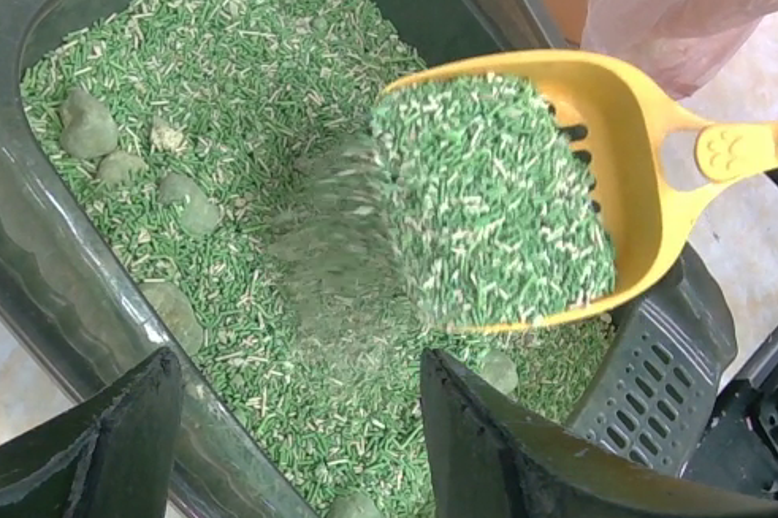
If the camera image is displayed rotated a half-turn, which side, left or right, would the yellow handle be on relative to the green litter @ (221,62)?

left

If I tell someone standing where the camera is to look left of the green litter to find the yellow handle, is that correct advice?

no

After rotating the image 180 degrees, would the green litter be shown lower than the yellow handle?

yes

